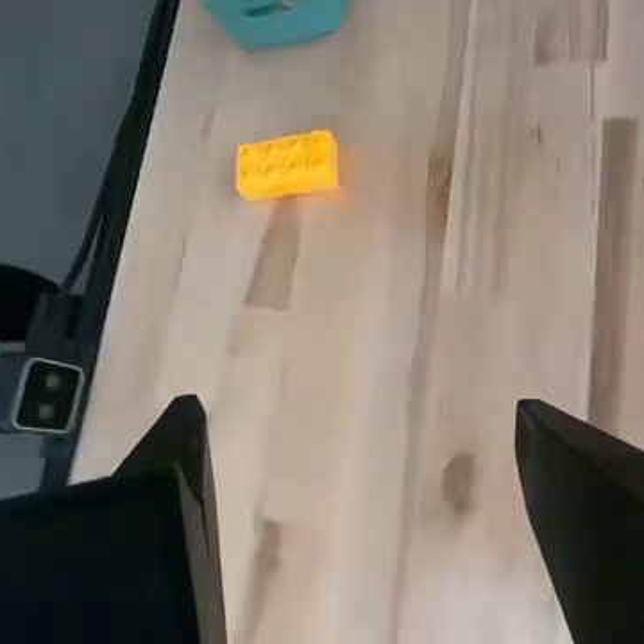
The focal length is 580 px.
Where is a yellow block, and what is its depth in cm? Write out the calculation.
Pixel: (287, 167)
Edge pixels: (236, 173), (337, 158)
Apparent span = √((337 - 236)² + (173 - 158)²) = 102 px
Real span ≈ 6.6 cm
Distance from the camera = focal length × real span / apparent span = 580 × 6.6 / 102 = 37.5 cm
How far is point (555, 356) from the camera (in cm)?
32.3
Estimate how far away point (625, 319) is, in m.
0.319
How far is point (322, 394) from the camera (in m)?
0.349
